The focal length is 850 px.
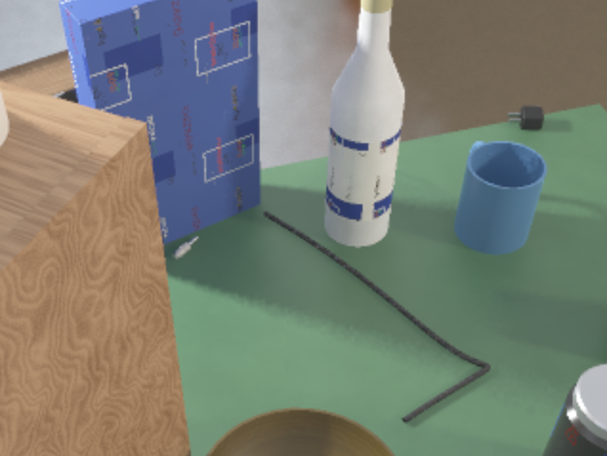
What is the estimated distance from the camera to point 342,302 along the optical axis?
95.4 centimetres

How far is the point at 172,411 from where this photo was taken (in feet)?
2.296

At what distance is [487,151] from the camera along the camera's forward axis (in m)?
1.016

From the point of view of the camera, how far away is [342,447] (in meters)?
0.787

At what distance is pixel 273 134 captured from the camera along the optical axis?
274.1cm

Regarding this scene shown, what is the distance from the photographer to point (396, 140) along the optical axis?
94.0 cm

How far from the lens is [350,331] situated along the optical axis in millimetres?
924

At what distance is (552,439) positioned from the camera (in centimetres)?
73.6
